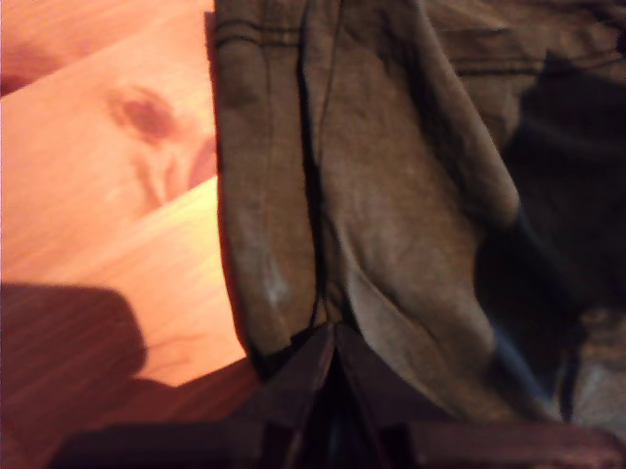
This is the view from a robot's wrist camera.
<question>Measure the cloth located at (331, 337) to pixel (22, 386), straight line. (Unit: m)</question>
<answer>about 0.082 m</answer>
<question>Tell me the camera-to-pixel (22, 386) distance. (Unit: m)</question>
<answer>about 0.117 m</answer>
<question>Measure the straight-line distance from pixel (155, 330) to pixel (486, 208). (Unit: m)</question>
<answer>about 0.111 m</answer>
